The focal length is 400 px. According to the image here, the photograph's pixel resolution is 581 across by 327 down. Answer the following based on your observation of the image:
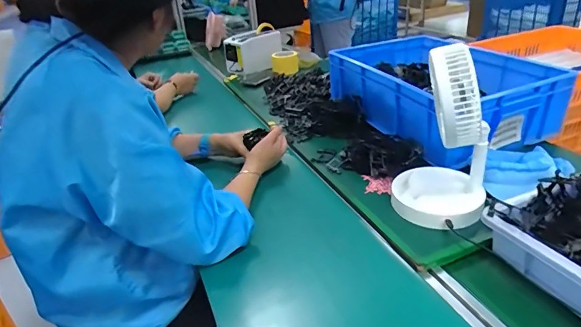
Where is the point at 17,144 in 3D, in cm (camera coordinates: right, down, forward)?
(-40.4, -2.9, 59.7)

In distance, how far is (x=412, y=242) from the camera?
2.180 ft

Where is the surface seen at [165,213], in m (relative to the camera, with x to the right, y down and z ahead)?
(-0.190, 0.075, 0.611)

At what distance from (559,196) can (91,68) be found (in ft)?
2.421

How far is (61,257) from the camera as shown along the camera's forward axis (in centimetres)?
64.5

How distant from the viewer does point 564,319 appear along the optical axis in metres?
0.585

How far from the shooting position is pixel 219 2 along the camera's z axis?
2.486m

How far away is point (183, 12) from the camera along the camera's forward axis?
197.4cm

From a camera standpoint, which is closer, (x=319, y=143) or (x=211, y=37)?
(x=319, y=143)

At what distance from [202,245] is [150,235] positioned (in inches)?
3.24

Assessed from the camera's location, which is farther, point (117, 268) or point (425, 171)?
point (425, 171)

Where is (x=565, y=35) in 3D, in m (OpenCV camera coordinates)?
(0.984, -0.456, 1.441)

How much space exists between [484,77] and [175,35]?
4.309ft

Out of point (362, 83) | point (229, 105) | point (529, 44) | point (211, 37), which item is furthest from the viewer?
point (211, 37)

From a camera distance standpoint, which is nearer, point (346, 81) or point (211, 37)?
point (346, 81)

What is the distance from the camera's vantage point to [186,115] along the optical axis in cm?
132.4

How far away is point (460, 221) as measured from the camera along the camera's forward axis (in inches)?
26.36

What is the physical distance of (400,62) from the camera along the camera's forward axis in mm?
1172

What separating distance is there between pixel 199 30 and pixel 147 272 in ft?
6.528

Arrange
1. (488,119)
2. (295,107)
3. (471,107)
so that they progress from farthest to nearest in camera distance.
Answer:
(295,107)
(488,119)
(471,107)

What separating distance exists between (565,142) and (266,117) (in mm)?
884

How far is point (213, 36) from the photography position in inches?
71.66

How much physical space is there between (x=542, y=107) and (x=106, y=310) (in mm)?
915
